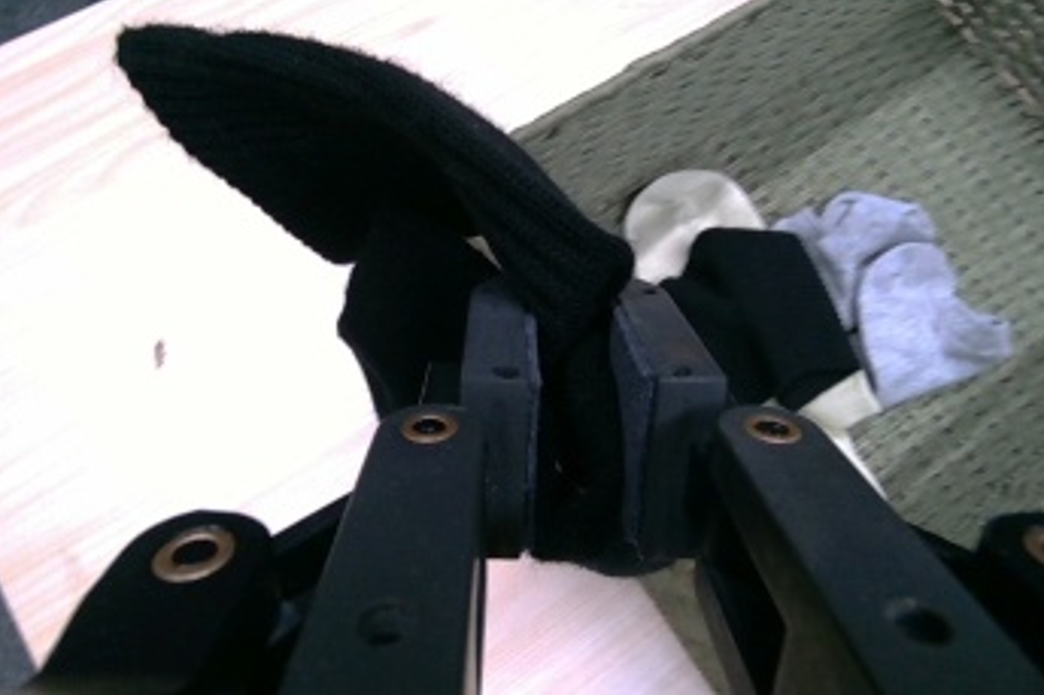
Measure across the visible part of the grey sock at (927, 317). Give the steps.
True span ≈ 7.7 cm
Edges: (902, 248), (951, 382)
Apparent span = √((951 - 902)² + (382 - 248)²) = 143 px
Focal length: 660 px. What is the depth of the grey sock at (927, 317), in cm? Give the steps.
Depth = focal length · true span / apparent span = 660 · 7.7 / 143 = 35.5 cm
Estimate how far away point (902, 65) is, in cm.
42.3
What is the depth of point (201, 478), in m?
0.328
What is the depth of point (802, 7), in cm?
31.6
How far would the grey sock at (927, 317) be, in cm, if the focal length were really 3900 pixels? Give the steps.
Depth = focal length · true span / apparent span = 3900 · 7.7 / 143 = 210.0 cm
